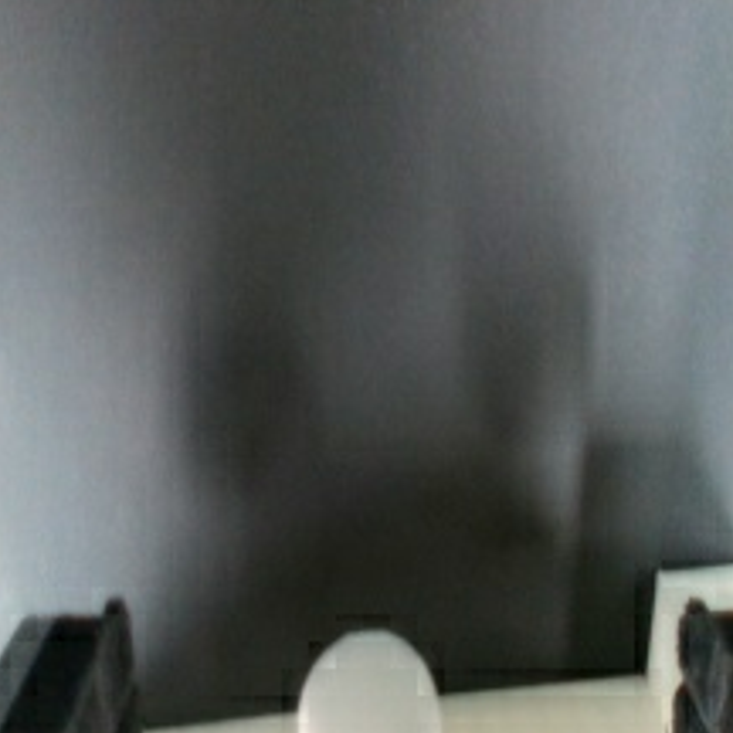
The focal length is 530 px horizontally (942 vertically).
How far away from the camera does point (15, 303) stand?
3.58 inches

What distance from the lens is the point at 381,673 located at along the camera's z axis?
3.11 inches

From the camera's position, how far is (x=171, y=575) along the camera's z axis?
0.103 m

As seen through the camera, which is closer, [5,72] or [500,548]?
[5,72]

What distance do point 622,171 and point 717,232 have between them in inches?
0.77

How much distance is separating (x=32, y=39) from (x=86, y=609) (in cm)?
5.9

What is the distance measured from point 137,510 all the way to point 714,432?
4.34 inches

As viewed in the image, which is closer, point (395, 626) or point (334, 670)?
point (334, 670)

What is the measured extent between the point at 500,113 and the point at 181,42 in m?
0.051

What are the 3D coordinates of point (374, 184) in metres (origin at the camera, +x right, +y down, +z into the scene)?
(0.001, -0.017, 0.090)

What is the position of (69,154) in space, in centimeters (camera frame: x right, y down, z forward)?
(-4.8, -1.9, 8.6)

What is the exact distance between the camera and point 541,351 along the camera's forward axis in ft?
0.322

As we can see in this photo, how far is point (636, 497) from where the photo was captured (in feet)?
0.347

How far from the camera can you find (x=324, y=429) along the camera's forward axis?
0.325ft

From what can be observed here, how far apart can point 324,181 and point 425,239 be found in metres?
0.018

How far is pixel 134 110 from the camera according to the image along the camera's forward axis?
3.36 inches

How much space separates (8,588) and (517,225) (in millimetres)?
102

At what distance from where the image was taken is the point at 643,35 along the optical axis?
8.7 cm

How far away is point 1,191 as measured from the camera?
0.087 metres

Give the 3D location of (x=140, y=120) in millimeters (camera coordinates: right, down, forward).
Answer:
(-36, -22, 86)
